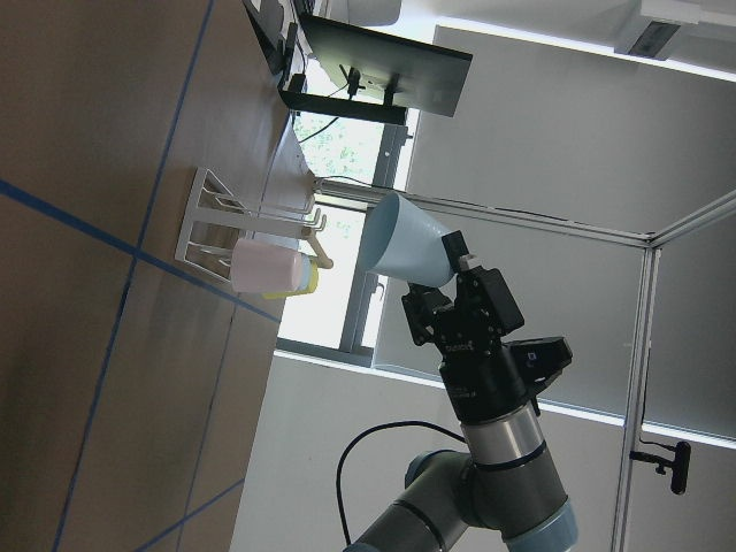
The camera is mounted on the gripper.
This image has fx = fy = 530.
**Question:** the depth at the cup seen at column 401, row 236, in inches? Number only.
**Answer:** 21.3

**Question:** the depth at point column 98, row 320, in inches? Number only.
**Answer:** 22.3

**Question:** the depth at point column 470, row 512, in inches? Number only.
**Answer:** 21.5

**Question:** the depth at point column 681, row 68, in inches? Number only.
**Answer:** 102.9

